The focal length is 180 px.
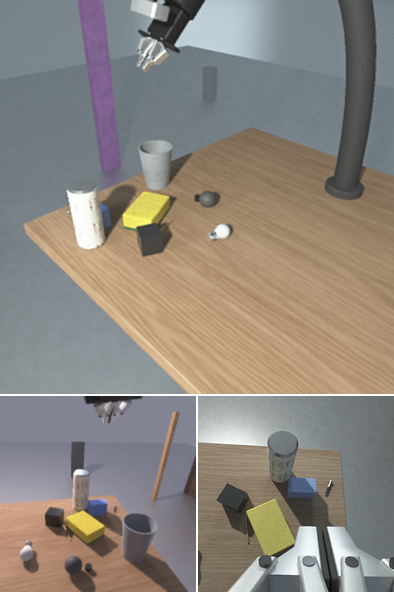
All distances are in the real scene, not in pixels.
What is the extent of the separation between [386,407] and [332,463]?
4.937ft

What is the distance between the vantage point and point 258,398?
144.6 centimetres

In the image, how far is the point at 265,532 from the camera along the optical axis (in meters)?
0.351

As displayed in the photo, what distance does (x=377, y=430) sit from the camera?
1511 millimetres

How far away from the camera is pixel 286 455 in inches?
11.63

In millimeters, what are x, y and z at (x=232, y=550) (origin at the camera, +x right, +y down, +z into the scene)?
(-131, 116, 368)

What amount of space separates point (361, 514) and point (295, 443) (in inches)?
44.13

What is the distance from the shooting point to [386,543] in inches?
49.45

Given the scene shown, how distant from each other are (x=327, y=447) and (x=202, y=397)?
104.3 centimetres

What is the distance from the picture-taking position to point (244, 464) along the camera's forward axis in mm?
422

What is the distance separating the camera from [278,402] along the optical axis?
1.459m

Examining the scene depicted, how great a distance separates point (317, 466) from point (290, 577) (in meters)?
0.400

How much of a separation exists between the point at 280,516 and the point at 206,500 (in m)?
0.169

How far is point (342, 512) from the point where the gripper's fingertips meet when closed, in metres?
0.348

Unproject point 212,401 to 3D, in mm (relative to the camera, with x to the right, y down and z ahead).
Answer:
(-645, -715, 1383)

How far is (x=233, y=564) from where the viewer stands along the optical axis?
361mm

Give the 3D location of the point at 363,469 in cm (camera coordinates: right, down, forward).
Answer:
(52.8, -19.2, 139.4)

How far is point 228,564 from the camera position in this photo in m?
0.360

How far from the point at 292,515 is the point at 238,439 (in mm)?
1110
